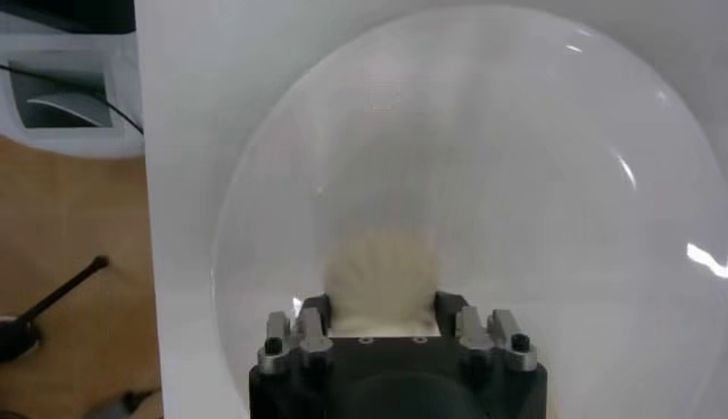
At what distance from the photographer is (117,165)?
930mm

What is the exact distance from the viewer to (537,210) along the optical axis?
0.235 meters

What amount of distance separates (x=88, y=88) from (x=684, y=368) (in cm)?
95.6

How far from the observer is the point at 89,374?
3.267 ft

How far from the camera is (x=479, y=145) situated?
227 mm

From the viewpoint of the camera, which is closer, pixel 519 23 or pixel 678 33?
pixel 519 23

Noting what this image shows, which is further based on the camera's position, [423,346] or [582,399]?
[582,399]

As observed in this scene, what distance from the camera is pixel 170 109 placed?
0.223 meters

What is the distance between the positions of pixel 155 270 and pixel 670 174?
324mm

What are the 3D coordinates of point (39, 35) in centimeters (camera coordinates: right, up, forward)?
(-59.3, 32.6, 67.2)

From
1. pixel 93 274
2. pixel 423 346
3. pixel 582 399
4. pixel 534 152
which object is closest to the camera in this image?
pixel 423 346

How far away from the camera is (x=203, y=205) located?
23.0 centimetres

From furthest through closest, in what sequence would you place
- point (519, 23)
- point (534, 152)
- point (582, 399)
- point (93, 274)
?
1. point (93, 274)
2. point (582, 399)
3. point (534, 152)
4. point (519, 23)

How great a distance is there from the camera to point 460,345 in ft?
0.519

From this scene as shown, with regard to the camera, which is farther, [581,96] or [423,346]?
[581,96]

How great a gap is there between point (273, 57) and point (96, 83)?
700 mm

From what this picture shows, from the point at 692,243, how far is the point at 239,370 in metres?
0.289

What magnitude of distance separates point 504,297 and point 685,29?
0.203 metres

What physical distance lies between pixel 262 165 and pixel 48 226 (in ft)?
3.477

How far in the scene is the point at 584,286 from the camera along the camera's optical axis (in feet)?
0.791

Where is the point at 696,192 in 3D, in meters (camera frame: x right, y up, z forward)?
(0.201, 0.014, 0.226)

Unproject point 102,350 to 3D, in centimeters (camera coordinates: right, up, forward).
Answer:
(-70.5, -35.5, 98.9)

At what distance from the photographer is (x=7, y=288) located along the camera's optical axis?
0.962 meters
